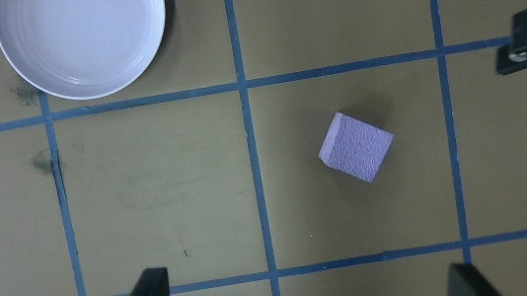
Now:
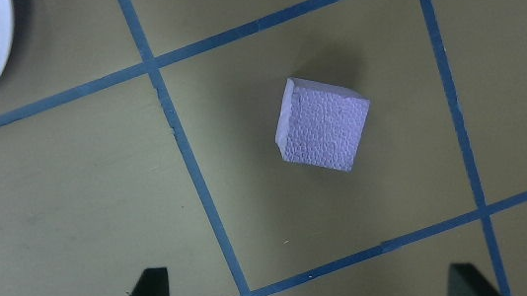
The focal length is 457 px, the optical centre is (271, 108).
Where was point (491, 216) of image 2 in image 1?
[471, 248]
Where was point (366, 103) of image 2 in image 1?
[391, 136]
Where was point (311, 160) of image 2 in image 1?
[345, 169]
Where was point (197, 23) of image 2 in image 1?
[281, 62]
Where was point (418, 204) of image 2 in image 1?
[416, 227]
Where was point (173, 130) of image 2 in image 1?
[247, 134]
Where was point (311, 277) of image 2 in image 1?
[324, 268]
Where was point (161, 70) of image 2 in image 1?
[248, 90]
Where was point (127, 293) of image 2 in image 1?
[185, 251]
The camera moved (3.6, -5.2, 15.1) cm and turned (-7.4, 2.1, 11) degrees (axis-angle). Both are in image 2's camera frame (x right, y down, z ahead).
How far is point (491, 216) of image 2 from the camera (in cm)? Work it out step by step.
Match in image 1: (471, 248)
Lens distortion: small
With the camera's turn undone = (471, 248) rotated by (7.4, -2.1, -11) degrees = (463, 147)
Disparity in y = 147 - 216 = -69 px
Pixels from centre = 147 - 108 = 39 px
Depth = (focal length × move down - pixels from centre × move ahead) / disparity = (457 × (-5.2) - 39 × 15.1) / (-69) = (-2376.4 - 588.9) / (-69) = -2965.3 / (-69) = 43.0 cm
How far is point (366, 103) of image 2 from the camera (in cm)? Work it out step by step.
Match in image 1: (391, 136)
Lens distortion: small
With the camera's turn undone = (391, 136) rotated by (7.4, -2.1, -11) degrees = (371, 56)
Disparity in y = 56 - 103 = -47 px
Pixels from centre = 56 - 108 = -52 px
Depth = (focal length × move down - pixels from centre × move ahead) / disparity = (457 × (-5.2) - (-52) × 15.1) / (-47) = (-2376.4 - (-785.2)) / (-47) = -1591.2 / (-47) = 33.9 cm
